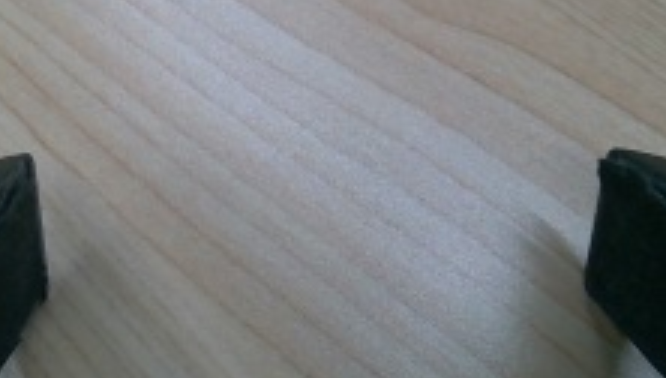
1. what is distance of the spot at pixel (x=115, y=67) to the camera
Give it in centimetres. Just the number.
11.4
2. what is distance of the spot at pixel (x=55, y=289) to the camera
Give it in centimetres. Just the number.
9.8
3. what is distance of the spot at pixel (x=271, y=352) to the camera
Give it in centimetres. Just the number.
9.8
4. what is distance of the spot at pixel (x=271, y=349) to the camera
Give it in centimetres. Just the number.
9.8
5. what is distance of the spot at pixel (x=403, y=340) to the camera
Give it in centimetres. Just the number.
10.1
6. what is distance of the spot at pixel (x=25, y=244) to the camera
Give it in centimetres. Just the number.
7.6
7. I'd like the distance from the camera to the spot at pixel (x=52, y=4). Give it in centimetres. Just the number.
11.8
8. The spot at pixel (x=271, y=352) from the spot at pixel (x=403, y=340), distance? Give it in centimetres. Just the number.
2.0
